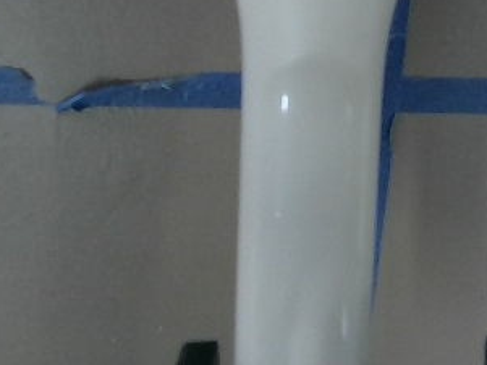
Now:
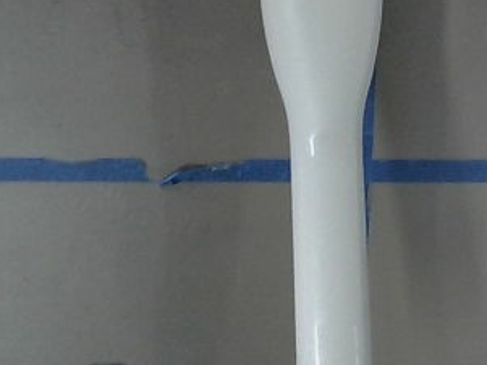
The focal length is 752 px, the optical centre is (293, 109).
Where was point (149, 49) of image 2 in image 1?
out of view
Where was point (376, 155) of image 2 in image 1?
[408, 71]
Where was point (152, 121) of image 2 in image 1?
[37, 9]
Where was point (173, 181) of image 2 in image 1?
[79, 105]
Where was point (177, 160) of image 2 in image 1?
[84, 72]
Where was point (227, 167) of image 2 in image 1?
[165, 84]
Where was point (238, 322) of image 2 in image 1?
[188, 301]
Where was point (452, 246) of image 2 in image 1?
out of view
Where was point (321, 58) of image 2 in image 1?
out of view
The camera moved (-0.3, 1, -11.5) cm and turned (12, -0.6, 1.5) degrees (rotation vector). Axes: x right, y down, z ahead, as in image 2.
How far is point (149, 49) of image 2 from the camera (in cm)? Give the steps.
In image 1: out of view, so can't triangulate
Depth by eye ≈ 28.0 cm
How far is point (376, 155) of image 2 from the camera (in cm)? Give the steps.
In image 1: (408, 71)
Lens distortion: small
Corrected for the turn = (408, 71) rotated by (-12, 0.6, -1.5) degrees = (418, 226)
Shift in y = 226 − 155 = 71 px
Pixels from centre = 226 − 109 = 117 px
Depth = (focal length × move down − pixels from centre × move ahead) ÷ shift = (752 × 1 − 117 × (-11.5)) ÷ 71 = (752 − (-1345.5)) ÷ 71 = 2097.5 ÷ 71 = 29.5 cm
